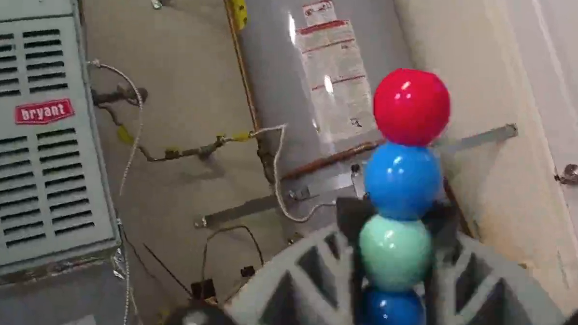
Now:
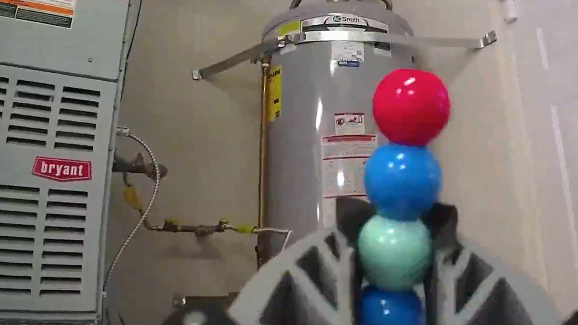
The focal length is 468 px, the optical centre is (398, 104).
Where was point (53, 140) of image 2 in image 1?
[27, 87]
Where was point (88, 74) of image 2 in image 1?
[42, 15]
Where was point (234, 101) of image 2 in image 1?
[200, 19]
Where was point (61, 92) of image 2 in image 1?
[21, 39]
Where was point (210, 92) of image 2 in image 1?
[172, 15]
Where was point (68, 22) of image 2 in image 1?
out of view
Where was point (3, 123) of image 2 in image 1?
out of view
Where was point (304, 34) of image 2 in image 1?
out of view
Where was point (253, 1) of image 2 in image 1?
out of view
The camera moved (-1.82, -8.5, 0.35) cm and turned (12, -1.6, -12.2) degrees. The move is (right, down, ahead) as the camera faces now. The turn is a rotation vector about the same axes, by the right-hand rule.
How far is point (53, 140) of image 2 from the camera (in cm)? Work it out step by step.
Match in image 1: (27, 87)
Lens distortion: too large to triangulate
Estimated depth ≈ 91.5 cm
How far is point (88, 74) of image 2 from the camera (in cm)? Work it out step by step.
Match in image 1: (42, 15)
Lens distortion: too large to triangulate
Estimated depth ≈ 99.7 cm
